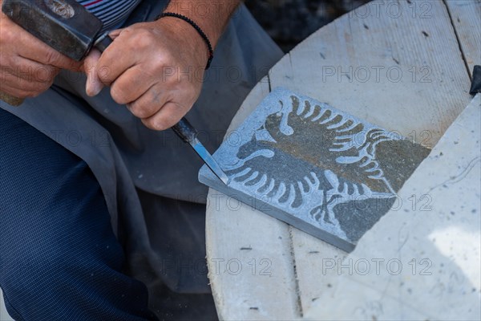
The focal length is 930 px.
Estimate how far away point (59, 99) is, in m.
0.88
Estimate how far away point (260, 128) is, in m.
0.78
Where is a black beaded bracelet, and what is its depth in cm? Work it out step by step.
Pixel: (196, 29)
Edge pixels: (164, 12), (213, 54)
Apparent span = sqrt((213 - 164)**2 + (54 - 12)**2) = 65 px
Physical span ~ 5.7 cm
Distance = focal length * physical span / apparent span = 930 * 5.7 / 65 = 81.6 cm
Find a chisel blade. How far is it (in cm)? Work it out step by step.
Pixel: (209, 160)
Edge pixels: (192, 140), (228, 184)
Apparent span = sqrt((228 - 192)**2 + (184 - 140)**2) = 57 px
Physical span ~ 4.6 cm
Distance = focal length * physical span / apparent span = 930 * 4.6 / 57 = 75.1 cm
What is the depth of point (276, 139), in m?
0.78
